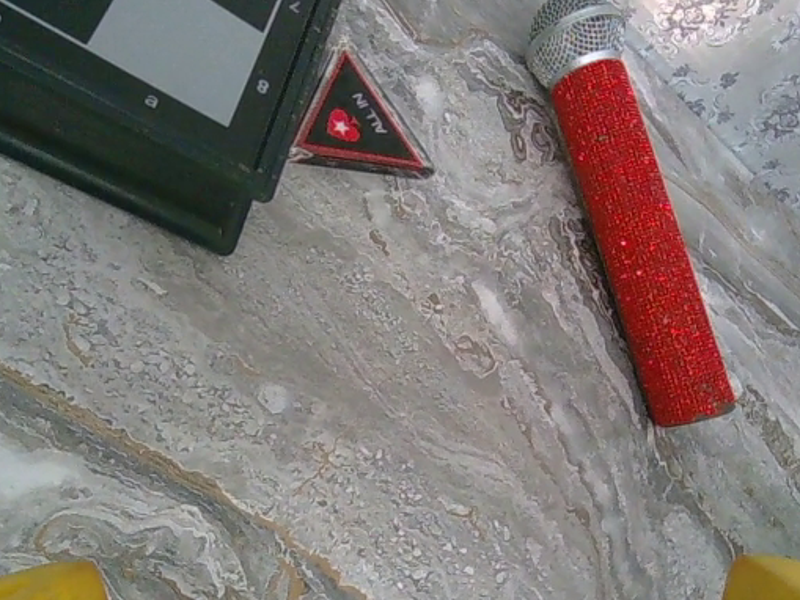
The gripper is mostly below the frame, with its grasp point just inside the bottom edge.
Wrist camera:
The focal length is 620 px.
The distance from the fingertips to the red tube @ (x=638, y=252) is 25.6 centimetres.
The fingertips would draw level with the board @ (x=192, y=49) after a forward move of 13.4 centimetres.
The gripper-frame vertical offset from the gripper line to the board @ (x=192, y=49) comes out to 7.7 centimetres up.
